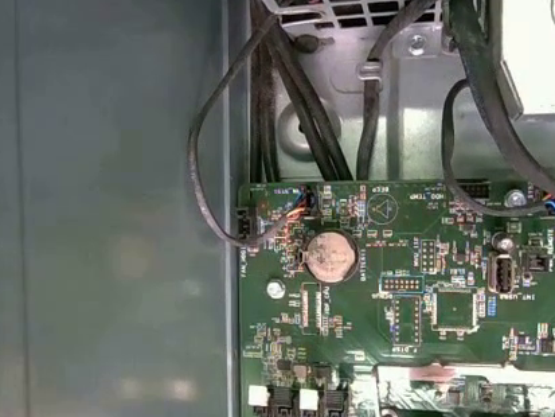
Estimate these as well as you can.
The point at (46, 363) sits 115 mm from the camera.
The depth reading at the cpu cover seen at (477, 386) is 198 mm.
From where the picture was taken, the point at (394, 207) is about 209 mm away.
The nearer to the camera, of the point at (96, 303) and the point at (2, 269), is the point at (2, 269).
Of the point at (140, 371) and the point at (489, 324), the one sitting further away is the point at (489, 324).
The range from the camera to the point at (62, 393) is 120 mm.
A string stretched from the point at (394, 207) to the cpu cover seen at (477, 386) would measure 77 mm.
